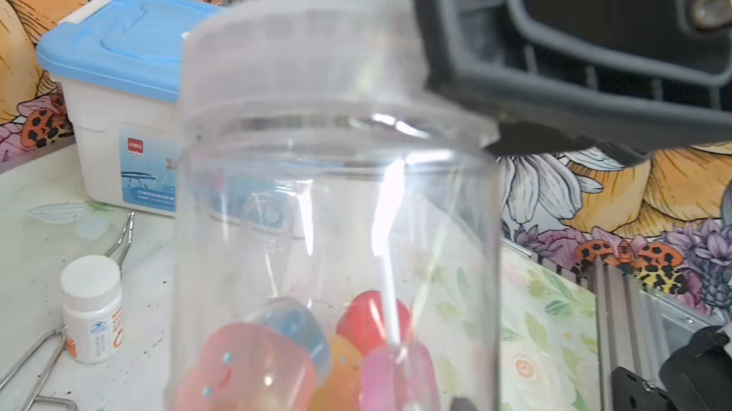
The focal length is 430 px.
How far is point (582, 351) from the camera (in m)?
0.525
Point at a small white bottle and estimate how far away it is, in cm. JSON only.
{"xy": [89, 281], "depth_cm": 33.6}
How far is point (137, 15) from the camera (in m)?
0.499
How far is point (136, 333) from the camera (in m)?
0.400
